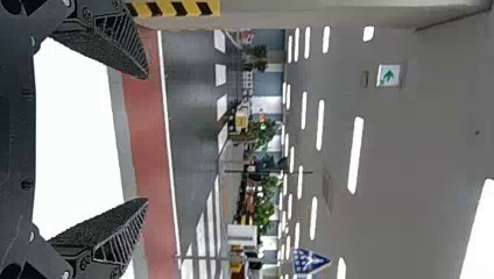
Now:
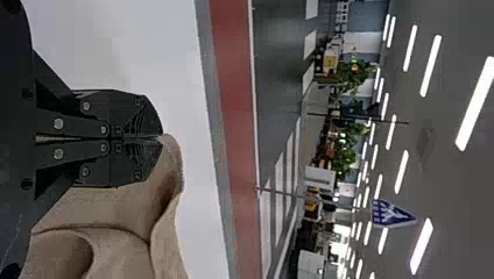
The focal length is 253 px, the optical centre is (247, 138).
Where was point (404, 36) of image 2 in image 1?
[299, 100]
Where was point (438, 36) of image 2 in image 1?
[322, 101]
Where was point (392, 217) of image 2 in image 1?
[310, 264]
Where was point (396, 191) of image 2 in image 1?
[312, 237]
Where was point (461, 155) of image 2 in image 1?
[354, 197]
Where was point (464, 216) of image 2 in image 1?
[365, 250]
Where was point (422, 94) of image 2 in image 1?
[318, 147]
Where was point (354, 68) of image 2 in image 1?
[263, 126]
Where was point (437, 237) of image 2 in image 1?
[350, 275]
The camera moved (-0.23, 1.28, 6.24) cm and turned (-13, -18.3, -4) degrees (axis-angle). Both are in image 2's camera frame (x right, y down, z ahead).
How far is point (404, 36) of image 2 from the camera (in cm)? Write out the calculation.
In image 1: (299, 100)
Lens distortion: small
Without the rotation = (299, 100) rotated by (13, 18.3, 4) degrees = (406, 36)
Parallax in x = 406 - 404 = 2 px, too small to triangulate
Depth ≈ 800.2 cm
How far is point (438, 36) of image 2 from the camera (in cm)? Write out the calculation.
In image 1: (322, 101)
Lens distortion: small
Without the rotation = (322, 101) rotated by (13, 18.3, 4) degrees = (438, 36)
Parallax in x = 438 - 438 = 0 px, too small to triangulate
Depth ≈ 490.9 cm
